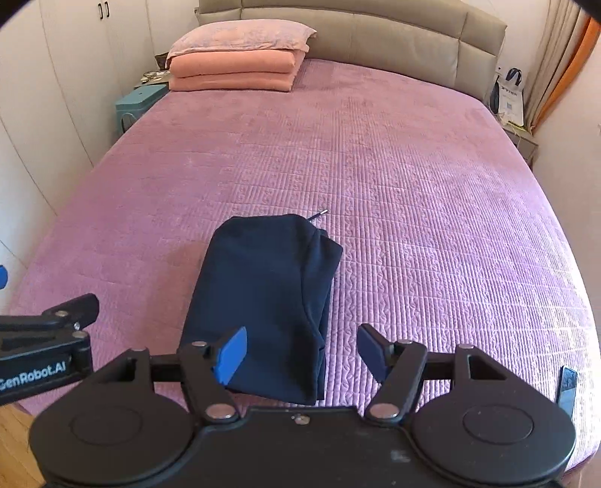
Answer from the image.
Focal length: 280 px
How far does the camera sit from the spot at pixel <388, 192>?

70.0 centimetres.

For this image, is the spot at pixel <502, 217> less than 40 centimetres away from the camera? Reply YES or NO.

NO.

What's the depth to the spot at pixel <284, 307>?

42.7 centimetres.

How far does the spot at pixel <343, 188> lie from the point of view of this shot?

69.5 centimetres.

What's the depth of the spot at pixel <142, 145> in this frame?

79.2 centimetres.

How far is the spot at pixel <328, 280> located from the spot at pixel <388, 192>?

36.6 centimetres.

